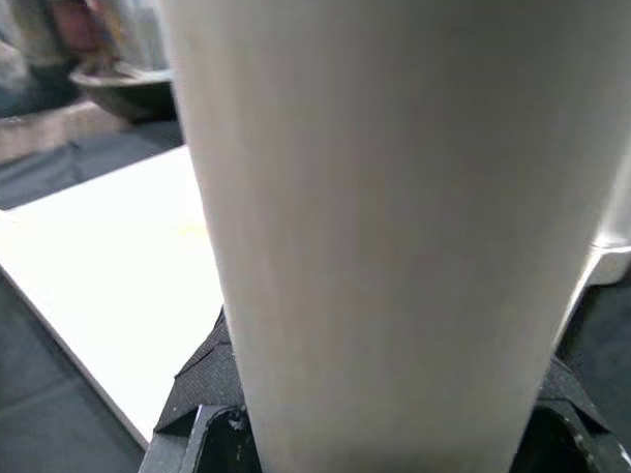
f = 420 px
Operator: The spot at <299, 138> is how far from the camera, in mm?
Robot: 39 mm
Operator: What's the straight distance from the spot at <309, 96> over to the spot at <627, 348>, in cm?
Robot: 30.5 cm
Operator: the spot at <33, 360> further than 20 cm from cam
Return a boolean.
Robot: true
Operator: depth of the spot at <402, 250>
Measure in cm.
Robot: 4.2 cm
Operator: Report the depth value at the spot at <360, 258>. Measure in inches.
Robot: 1.7 in
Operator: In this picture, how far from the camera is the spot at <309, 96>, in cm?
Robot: 3.6 cm
